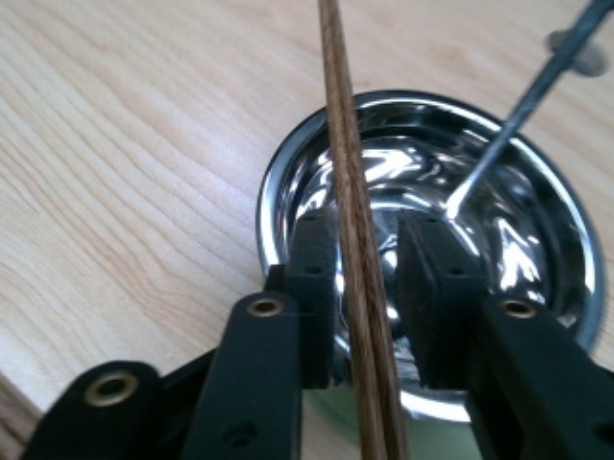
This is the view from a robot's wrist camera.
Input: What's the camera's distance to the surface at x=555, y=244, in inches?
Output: I'd estimate 6.8 in.
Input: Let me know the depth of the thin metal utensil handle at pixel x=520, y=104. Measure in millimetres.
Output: Close to 178 mm.
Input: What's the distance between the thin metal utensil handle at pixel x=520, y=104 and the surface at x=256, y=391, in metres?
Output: Approximately 0.177 m.
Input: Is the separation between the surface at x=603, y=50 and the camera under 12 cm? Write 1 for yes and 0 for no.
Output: 0
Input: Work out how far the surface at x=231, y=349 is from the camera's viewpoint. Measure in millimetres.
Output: 62 mm from the camera.
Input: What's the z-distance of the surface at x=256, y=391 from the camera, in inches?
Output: I'd say 2.1 in.
